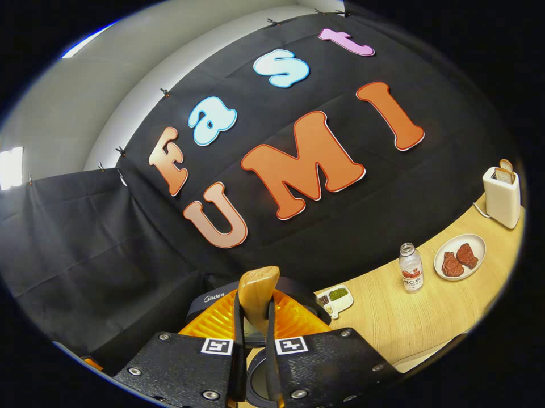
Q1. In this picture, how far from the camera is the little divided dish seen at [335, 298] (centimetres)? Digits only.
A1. 57.8

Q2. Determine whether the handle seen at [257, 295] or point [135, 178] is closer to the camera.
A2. handle seen at [257, 295]

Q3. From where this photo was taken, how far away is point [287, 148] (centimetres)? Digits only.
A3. 61.3

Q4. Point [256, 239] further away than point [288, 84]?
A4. Yes.

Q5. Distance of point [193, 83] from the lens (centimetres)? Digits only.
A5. 64.0

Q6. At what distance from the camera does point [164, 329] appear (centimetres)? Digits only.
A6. 51.1

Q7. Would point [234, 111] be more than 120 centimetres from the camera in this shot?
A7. No.

